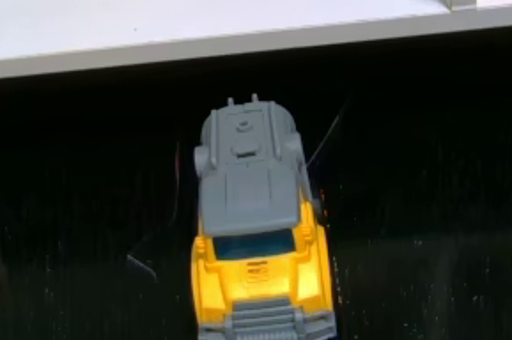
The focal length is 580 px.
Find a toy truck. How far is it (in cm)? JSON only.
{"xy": [259, 254], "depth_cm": 23.2}
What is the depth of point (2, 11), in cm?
36.4
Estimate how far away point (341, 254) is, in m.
0.29
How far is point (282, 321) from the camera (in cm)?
22.4
